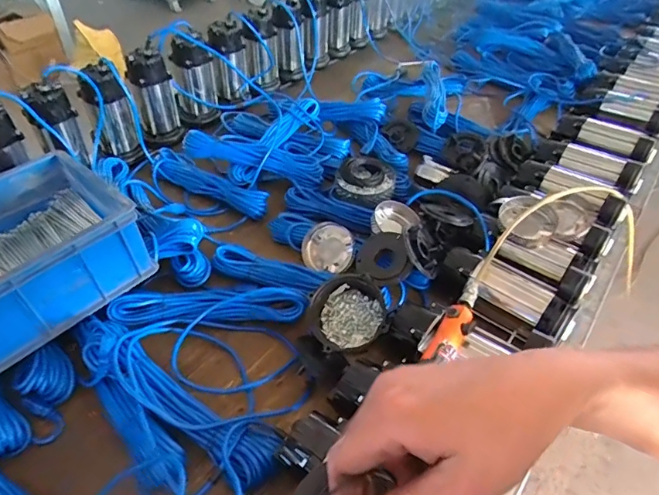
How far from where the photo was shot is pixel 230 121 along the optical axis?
132.3 cm

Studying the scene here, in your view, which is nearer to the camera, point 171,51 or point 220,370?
point 220,370

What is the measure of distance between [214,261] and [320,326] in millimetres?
255

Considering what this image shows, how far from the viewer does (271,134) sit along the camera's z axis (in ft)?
3.724

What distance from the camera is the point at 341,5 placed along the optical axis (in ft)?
5.326

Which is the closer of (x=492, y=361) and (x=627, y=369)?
(x=492, y=361)

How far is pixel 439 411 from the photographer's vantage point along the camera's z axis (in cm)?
23.9

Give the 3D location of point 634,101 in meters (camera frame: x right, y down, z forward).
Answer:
(0.888, -0.424, 1.355)

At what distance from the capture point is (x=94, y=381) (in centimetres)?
69.3

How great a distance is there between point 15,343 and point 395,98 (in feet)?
3.847

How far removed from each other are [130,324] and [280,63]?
1.090 meters

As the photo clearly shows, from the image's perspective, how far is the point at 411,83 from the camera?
1475 mm

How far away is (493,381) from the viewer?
0.820ft

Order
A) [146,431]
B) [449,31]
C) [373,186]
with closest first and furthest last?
[146,431] < [373,186] < [449,31]

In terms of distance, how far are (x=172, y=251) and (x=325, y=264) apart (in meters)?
0.299

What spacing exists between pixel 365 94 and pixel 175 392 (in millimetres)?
1099

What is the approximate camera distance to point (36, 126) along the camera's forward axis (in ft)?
3.326

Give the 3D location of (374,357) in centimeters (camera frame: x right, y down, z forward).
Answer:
(7.8, 19.0, 80.1)

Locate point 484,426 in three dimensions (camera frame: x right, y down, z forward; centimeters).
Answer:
(7.8, 9.1, 23.5)

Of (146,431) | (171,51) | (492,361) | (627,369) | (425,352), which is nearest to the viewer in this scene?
(492,361)

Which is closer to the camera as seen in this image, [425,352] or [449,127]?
[425,352]

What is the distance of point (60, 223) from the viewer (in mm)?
887

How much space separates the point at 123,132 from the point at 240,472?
0.903m
